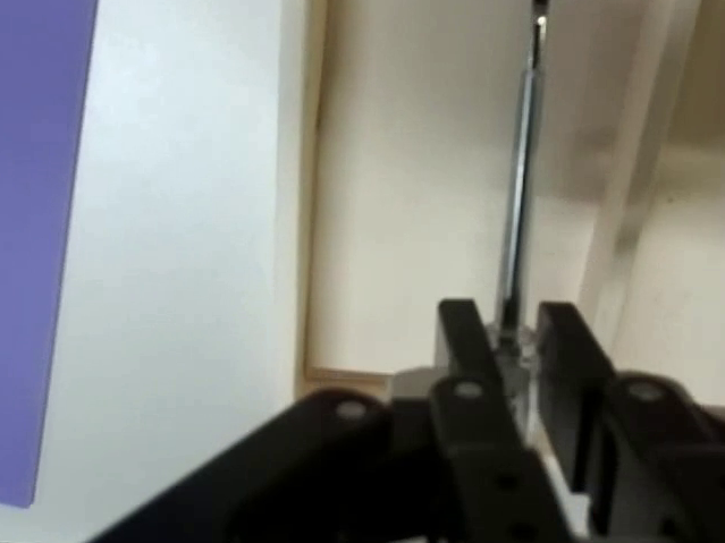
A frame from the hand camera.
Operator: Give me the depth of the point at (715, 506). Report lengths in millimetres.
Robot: 94
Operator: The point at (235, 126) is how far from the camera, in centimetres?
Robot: 22.8
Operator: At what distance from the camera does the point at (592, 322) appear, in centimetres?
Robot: 24.6
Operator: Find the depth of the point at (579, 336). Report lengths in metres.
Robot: 0.151
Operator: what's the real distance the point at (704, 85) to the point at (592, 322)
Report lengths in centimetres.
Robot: 7.3
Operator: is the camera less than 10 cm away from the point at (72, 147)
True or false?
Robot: False.
